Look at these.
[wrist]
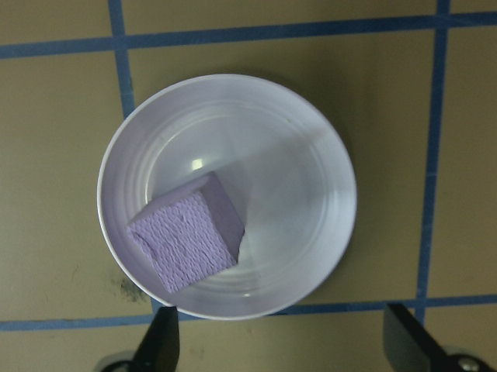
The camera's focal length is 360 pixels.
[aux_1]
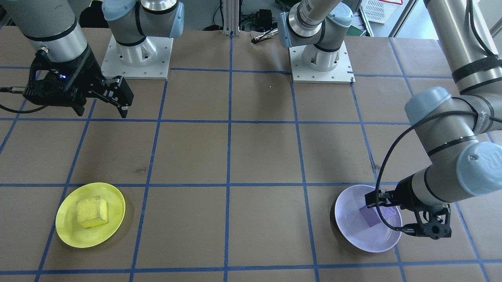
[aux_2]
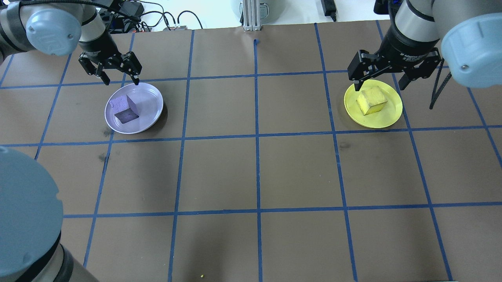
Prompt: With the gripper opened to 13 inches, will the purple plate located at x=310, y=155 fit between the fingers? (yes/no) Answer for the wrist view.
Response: Yes

